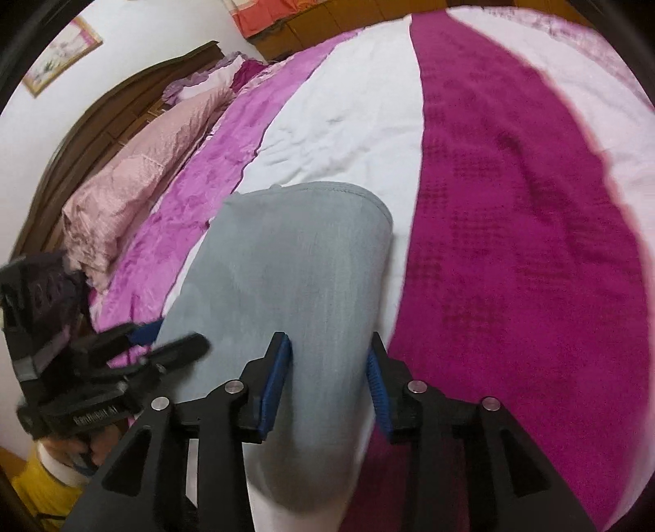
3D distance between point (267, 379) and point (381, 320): 8 cm
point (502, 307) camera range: 10 cm
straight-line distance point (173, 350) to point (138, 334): 6 cm
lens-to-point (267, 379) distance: 8 cm
